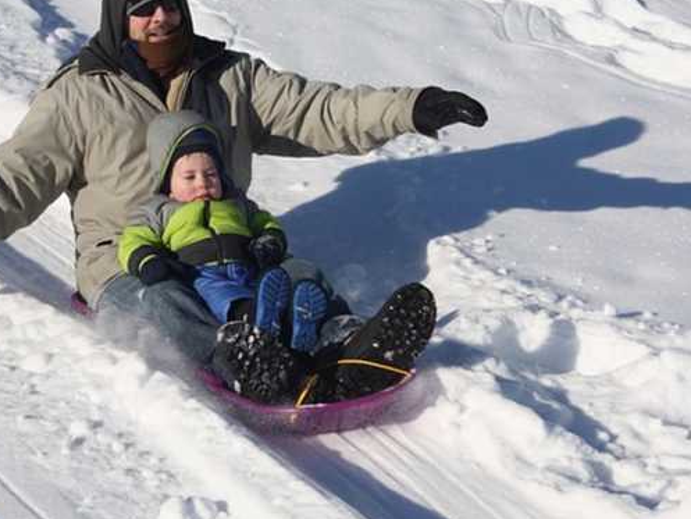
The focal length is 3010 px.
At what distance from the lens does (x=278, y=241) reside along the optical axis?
808 cm

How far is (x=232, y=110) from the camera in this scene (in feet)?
29.7

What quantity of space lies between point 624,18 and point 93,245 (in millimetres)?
6419

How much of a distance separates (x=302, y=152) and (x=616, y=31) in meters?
4.95

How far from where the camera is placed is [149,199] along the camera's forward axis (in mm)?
8501

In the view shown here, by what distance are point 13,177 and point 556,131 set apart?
13.0ft

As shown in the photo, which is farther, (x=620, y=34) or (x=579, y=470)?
(x=620, y=34)

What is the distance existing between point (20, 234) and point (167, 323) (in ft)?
7.72

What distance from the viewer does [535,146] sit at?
38.0 feet

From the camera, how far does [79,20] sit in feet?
46.2

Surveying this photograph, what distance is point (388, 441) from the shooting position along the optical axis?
24.2 ft

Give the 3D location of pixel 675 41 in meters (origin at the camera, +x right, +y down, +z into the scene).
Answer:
(1.52, -1.01, 13.85)

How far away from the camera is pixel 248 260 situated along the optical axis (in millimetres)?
7969

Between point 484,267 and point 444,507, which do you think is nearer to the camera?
point 444,507

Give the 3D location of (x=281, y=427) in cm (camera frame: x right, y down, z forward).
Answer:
(-16, 41, 734)

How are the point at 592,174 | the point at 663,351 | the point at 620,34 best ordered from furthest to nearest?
the point at 620,34 → the point at 592,174 → the point at 663,351

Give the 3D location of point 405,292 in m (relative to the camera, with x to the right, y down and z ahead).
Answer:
(0.14, 0.08, 7.19)

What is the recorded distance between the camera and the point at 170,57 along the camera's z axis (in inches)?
348

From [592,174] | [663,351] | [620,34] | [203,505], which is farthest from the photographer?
[620,34]

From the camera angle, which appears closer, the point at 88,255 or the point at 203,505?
the point at 203,505

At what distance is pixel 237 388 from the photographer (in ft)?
23.9

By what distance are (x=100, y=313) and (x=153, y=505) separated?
161 centimetres

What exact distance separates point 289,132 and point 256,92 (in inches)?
6.3
